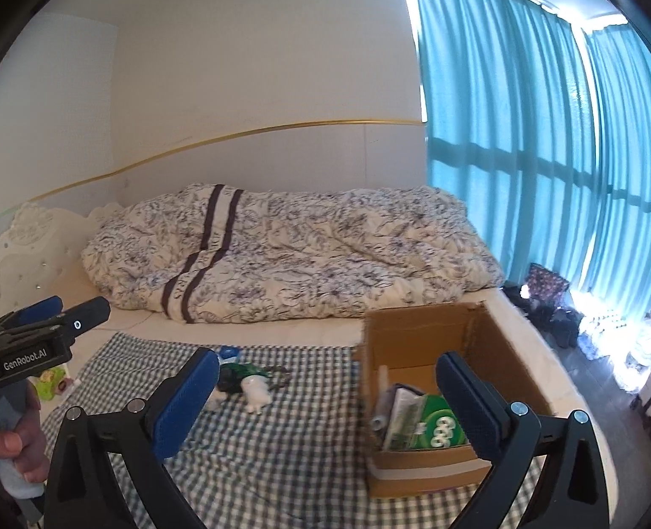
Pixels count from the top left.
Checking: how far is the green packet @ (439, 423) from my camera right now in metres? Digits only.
0.251
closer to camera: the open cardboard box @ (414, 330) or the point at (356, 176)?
open cardboard box @ (414, 330)
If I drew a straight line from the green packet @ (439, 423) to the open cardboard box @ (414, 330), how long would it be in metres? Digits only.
0.208
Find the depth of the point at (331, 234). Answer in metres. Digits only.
0.937
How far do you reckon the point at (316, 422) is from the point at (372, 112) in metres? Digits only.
1.346
